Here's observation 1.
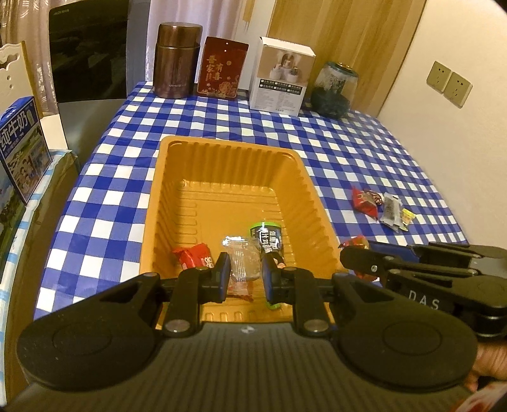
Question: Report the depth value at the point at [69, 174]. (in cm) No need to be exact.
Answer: roughly 76 centimetres

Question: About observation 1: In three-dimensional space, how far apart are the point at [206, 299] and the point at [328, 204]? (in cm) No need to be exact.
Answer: roughly 35 centimetres

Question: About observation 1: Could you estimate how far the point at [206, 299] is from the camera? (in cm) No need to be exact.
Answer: roughly 9 centimetres

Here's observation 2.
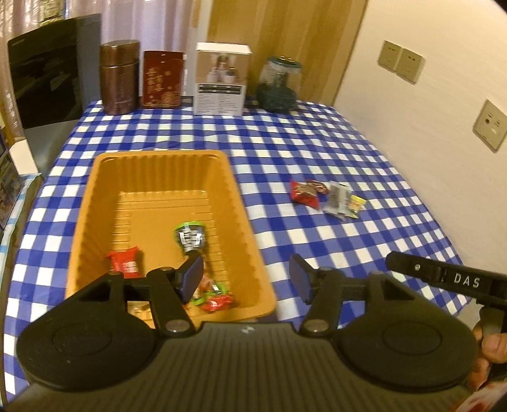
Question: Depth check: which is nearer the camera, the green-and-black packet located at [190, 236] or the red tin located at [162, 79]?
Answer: the green-and-black packet

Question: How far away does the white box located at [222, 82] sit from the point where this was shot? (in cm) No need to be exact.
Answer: roughly 54 centimetres

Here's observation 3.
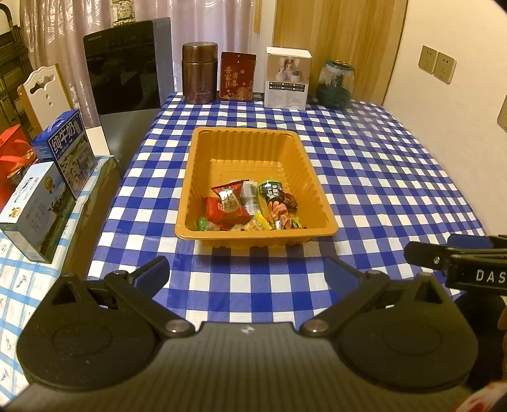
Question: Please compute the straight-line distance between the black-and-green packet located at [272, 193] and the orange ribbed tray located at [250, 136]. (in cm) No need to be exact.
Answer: roughly 14 centimetres

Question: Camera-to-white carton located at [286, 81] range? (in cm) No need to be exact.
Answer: roughly 64 centimetres

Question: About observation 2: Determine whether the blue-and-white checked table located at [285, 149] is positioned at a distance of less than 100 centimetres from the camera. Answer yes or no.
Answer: yes

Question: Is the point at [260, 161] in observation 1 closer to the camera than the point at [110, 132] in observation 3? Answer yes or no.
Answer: yes

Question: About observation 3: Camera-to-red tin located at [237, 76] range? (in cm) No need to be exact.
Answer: roughly 66 centimetres

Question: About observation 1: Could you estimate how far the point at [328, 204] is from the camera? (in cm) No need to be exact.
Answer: roughly 40 centimetres

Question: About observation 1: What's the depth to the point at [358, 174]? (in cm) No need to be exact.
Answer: roughly 49 centimetres

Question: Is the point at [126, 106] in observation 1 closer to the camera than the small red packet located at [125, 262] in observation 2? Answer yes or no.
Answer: no

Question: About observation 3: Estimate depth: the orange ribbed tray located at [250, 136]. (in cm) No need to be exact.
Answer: roughly 48 centimetres

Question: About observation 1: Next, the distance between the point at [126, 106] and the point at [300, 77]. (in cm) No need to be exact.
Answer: roughly 43 centimetres

